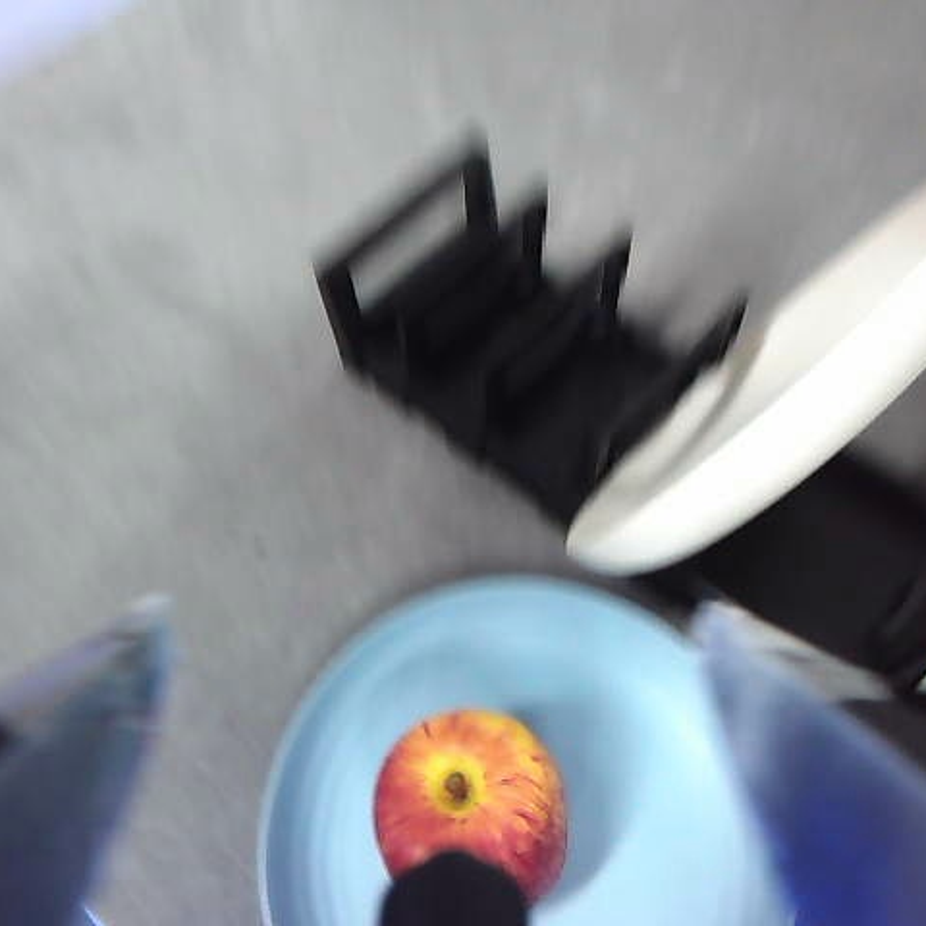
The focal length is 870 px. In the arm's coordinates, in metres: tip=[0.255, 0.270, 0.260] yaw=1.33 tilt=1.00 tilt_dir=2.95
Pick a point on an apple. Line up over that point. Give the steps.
Apple: at (469, 782)
Where the gripper would land: (479, 910)
Offset right in the image ≈ -0.001 m
Offset up in the image ≈ 0.029 m
Image right, in the arm's axes = (cos(yaw), sin(yaw)) = (cos(1.33), sin(1.33)) = (0.238, 0.971)
Image up, in the arm's axes = (-sin(yaw), cos(yaw)) = (-0.971, 0.238)
Move = offset right × image right + offset up × image up = -0.001 × (0.238, 0.971) + 0.029 × (-0.971, 0.238) = (-0.028, 0.006) m
Goal = tip + move = (0.255, 0.270) + (-0.028, 0.006) = (0.227, 0.276) m
Distance to move = √((-0.028)² + 0.006²) = 0.029 m
Already lined up (within 0.02 m)? 0.029 ≥ 0.02, so no
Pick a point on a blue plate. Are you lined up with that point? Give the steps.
Blue plate: at (564, 656)
Where the gripper would land: (479, 910)
Offset right in the image ≈ 0.040 m
Offset up in the image ≈ 0.098 m
Image right, in the arm's axes = (cos(yaw), sin(yaw)) = (cos(1.33), sin(1.33)) = (0.238, 0.971)
Image up, in the arm's axes = (-sin(yaw), cos(yaw)) = (-0.971, 0.238)
Move = offset right × image right + offset up × image up = 0.040 × (0.238, 0.971) + 0.098 × (-0.971, 0.238) = (-0.086, 0.062) m
Goal = tip + move = (0.255, 0.270) + (-0.086, 0.062) = (0.169, 0.332) m
Distance to move = √((-0.086)² + 0.062²) = 0.106 m
Lined up (within 0.02 m)? 0.106 ≥ 0.02, so no
